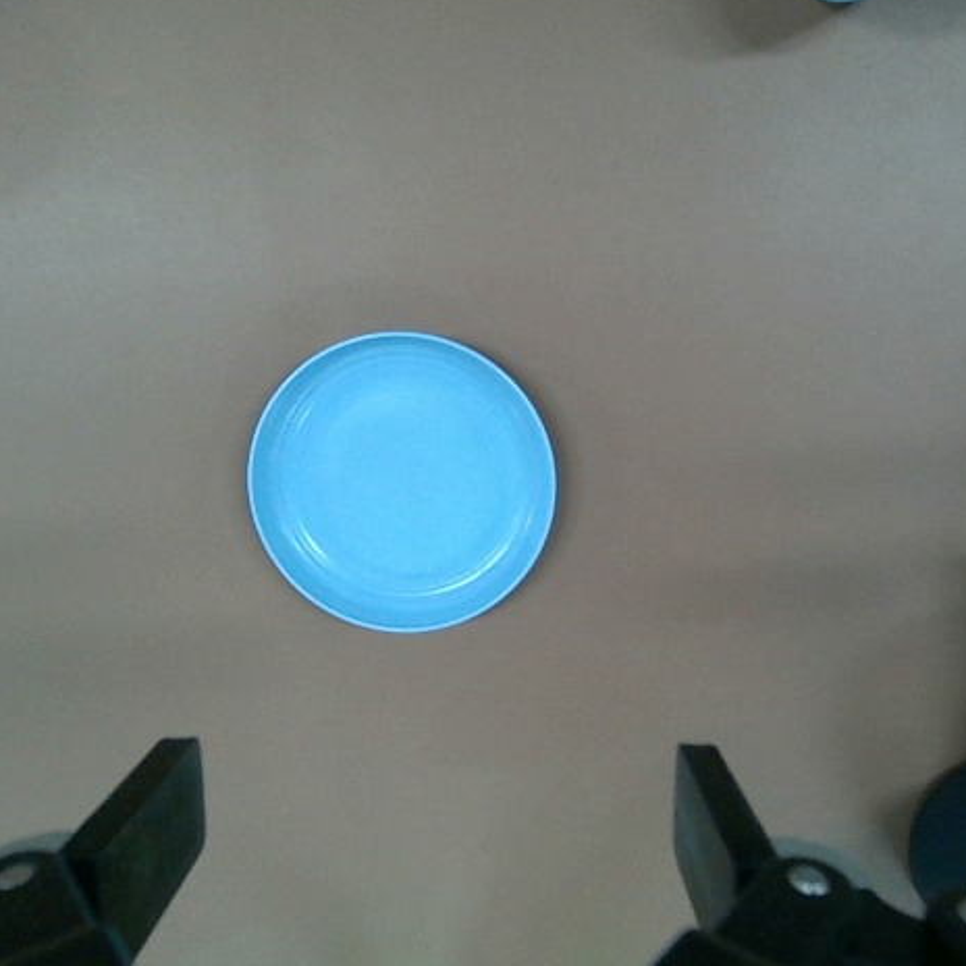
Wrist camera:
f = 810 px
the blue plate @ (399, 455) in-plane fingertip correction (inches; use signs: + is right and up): (-2, 1)
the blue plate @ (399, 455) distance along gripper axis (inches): 15
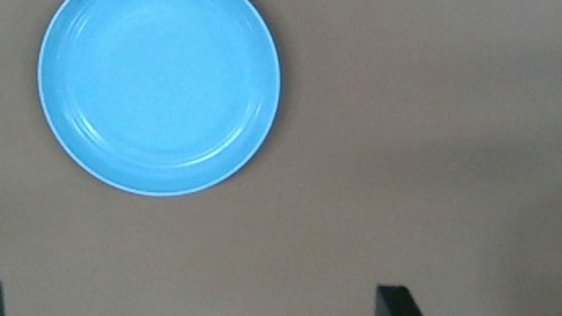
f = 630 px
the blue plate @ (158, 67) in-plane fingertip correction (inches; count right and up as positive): (-2, 1)
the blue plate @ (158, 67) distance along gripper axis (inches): 15
